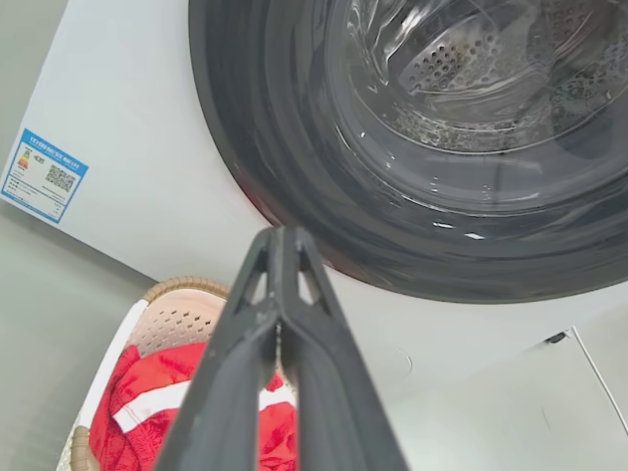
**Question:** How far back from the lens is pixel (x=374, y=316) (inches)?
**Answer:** 22.5 in

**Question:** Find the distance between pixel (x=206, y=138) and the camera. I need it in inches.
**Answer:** 16.5 in

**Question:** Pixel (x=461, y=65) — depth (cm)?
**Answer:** 42.0 cm

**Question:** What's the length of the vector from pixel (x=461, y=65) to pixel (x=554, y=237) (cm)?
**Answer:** 18.5 cm

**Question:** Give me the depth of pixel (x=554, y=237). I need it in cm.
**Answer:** 47.2 cm

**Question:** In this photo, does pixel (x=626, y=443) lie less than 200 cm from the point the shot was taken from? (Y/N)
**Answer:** Y

